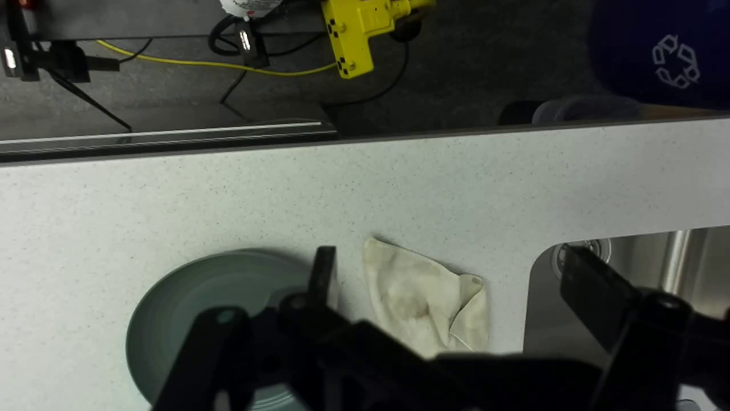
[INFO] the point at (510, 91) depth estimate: 1361 mm
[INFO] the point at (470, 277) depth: 542 mm
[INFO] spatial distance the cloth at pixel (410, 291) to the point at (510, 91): 1048 mm
